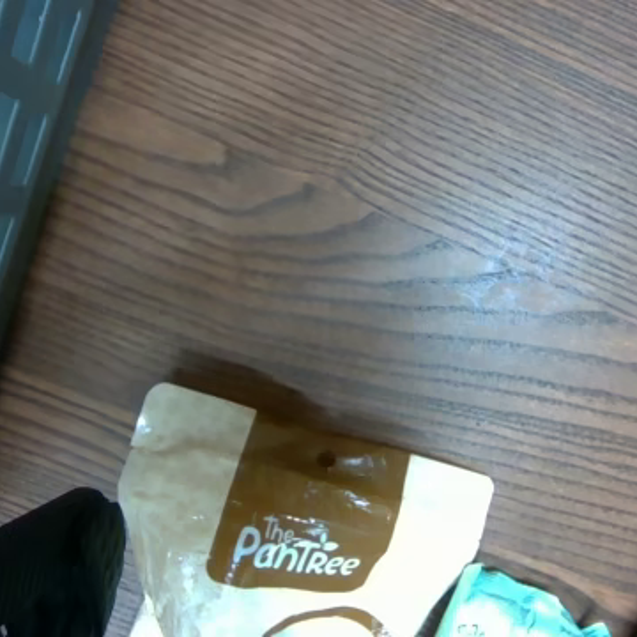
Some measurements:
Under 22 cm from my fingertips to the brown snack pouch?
yes
